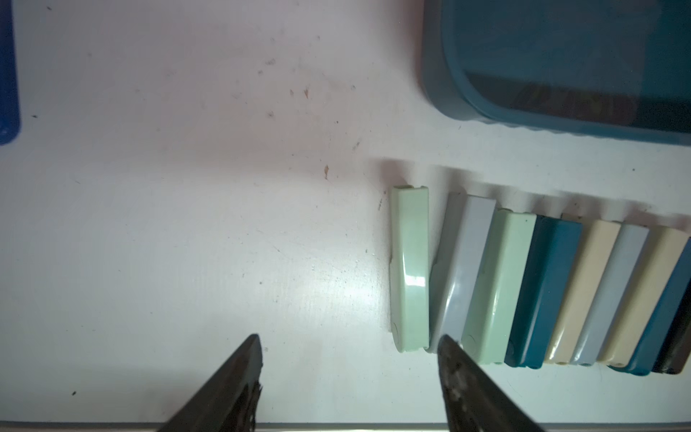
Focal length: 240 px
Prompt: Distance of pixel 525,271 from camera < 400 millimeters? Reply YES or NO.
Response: YES

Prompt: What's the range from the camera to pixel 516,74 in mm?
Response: 217 millimeters

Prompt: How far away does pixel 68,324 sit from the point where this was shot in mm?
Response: 206 millimeters

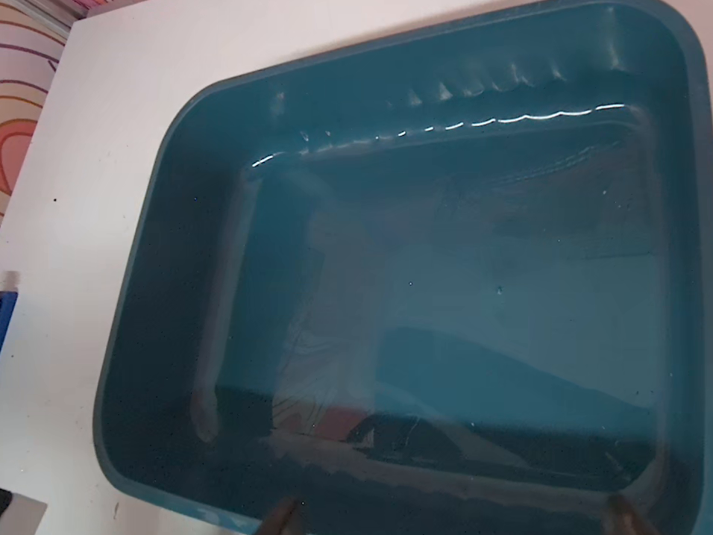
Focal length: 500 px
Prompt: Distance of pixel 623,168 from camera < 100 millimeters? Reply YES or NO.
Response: NO

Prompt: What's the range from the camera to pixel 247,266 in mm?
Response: 407 millimeters

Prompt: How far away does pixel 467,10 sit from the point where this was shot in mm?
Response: 350 millimeters

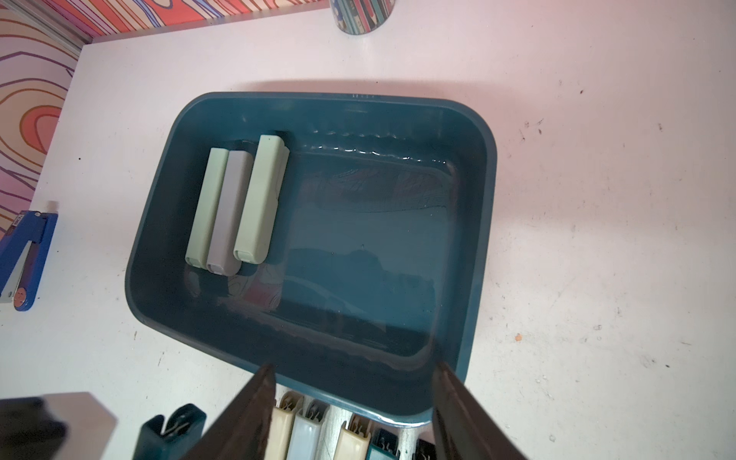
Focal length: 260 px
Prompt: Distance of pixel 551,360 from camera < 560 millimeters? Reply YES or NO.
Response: YES

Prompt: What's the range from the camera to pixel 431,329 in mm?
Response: 256 millimeters

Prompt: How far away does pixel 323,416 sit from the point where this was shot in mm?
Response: 256 millimeters

